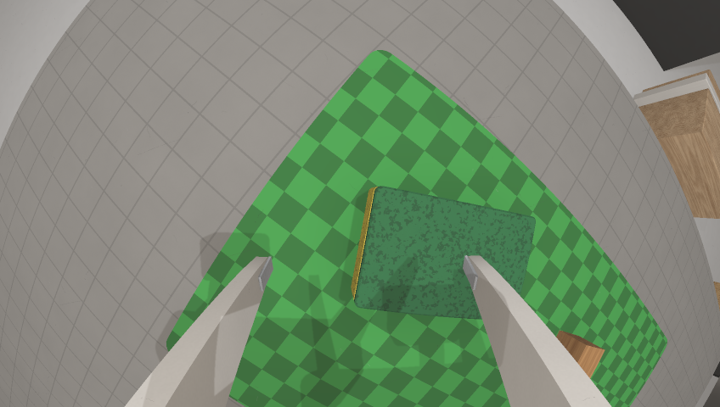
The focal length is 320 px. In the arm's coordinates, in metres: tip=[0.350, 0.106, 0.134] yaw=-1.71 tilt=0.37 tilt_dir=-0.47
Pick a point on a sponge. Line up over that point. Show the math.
Sponge: pixel (432, 251)
Where the gripper would land: (353, 239)
Error right in the picture ≈ 0.043 m
Error up in the picture ≈ -0.004 m
Picture right, in the arm's axes = (cos(yaw), sin(yaw)) = (cos(-1.71), sin(-1.71)) = (-0.139, -0.990)
Picture up, in the arm's axes = (-sin(yaw), cos(yaw)) = (0.990, -0.139)
Move = error right × picture right + error up × picture up = 0.043 × (-0.139, -0.990) + (-0.004) × (0.990, -0.139) = (-0.010, -0.042) m
Goal = tip + move = (0.350, 0.106) + (-0.010, -0.042) = (0.340, 0.064) m
Distance to move = √((-0.010)² + (-0.042)²) = 0.043 m
Lined up to begin with (within 0.02 m)? 0.043 ≥ 0.02, so no
